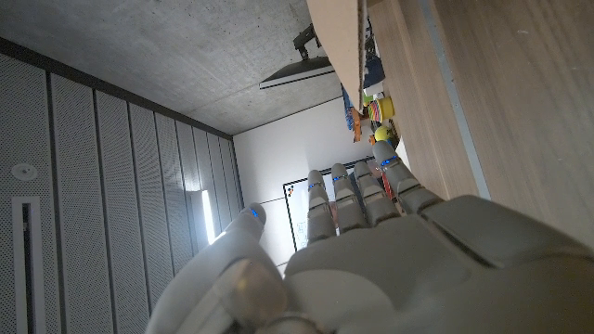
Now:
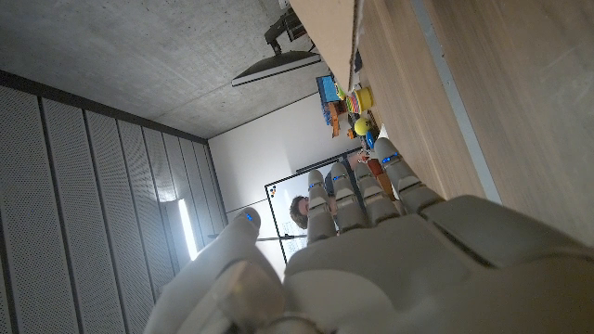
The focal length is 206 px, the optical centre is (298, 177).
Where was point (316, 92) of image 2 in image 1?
[340, 96]
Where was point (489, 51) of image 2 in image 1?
[488, 83]
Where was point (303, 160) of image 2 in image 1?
[322, 163]
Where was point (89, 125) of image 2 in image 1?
[131, 116]
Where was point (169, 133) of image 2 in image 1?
[198, 127]
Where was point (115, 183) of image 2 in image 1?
[149, 170]
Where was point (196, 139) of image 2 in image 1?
[222, 135]
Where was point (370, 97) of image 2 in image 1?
[392, 107]
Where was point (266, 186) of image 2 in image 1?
[284, 185]
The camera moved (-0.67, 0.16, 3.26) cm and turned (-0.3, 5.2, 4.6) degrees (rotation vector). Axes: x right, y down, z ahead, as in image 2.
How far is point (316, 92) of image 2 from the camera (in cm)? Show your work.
Same point in image 1: (340, 96)
Lens distortion: small, but non-square pixels can throw off triangulation
Depth by eye ≈ 230.8 cm
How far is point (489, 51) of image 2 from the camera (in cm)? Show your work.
Same point in image 1: (488, 83)
Lens distortion: small, but non-square pixels can throw off triangulation
Depth by eye ≈ 15.9 cm
